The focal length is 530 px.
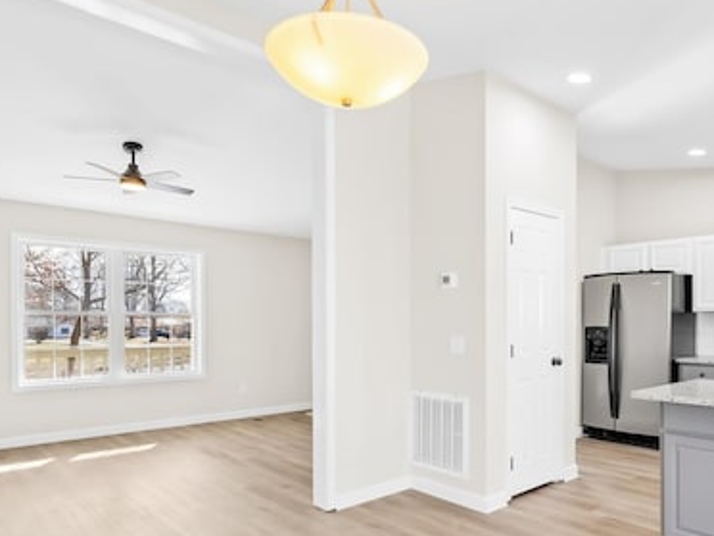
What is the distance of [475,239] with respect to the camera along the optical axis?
3.64m

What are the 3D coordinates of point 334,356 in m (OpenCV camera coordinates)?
(-0.13, 0.62, 3.66)

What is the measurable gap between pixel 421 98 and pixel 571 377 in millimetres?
2470

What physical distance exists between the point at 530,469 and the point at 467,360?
1.00 metres

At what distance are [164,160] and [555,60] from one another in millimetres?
3580

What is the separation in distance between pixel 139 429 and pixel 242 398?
4.64ft

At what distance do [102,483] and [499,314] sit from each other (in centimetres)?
356

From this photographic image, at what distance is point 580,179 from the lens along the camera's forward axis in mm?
5691

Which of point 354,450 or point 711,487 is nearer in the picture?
point 711,487

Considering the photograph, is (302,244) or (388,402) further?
(302,244)

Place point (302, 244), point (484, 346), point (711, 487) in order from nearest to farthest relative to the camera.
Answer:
point (711, 487)
point (484, 346)
point (302, 244)

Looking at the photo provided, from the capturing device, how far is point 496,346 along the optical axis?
3558 mm

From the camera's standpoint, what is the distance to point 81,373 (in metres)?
6.84

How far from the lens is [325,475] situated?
3585 millimetres

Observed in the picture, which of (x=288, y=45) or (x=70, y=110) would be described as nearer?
(x=288, y=45)

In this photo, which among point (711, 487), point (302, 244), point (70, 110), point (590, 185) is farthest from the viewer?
point (302, 244)

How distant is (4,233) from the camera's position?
647 centimetres

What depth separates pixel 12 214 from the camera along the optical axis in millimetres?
6535

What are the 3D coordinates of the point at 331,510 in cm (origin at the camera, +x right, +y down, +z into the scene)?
(-16, 165, 353)

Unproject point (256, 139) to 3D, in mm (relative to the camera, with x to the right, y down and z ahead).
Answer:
(-777, -1022, 4678)

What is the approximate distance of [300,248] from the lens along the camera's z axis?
857cm

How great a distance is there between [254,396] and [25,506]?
3959 mm

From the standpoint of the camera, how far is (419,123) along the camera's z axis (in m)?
4.11
